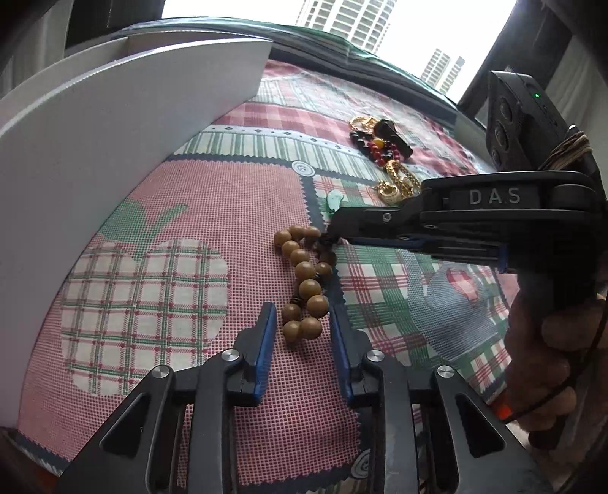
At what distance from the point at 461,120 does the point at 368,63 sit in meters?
0.490

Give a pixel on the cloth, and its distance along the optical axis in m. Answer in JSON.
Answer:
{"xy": [152, 285], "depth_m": 0.110}

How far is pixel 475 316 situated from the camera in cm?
17.2

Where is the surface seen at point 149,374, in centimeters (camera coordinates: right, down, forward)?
(-5.4, 4.4, 6.2)

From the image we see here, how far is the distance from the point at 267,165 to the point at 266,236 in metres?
0.081

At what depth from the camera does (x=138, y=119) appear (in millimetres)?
110

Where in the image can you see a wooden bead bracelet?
[304,281]

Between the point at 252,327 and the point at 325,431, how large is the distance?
6.4 centimetres

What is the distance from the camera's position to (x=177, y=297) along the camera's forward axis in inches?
4.40

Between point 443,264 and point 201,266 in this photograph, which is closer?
point 201,266

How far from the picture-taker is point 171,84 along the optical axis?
12.2 cm

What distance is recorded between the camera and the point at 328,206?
0.643ft

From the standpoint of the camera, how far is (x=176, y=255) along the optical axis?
125 millimetres

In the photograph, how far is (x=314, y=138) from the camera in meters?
0.262

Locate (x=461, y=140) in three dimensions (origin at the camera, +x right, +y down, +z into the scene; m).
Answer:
(0.672, -0.470, 0.742)

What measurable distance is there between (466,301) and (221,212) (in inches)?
8.84

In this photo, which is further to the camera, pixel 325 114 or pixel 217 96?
pixel 325 114

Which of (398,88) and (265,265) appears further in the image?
(398,88)

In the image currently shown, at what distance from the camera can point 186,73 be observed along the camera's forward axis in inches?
5.13

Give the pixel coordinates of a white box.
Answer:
[114, 125]
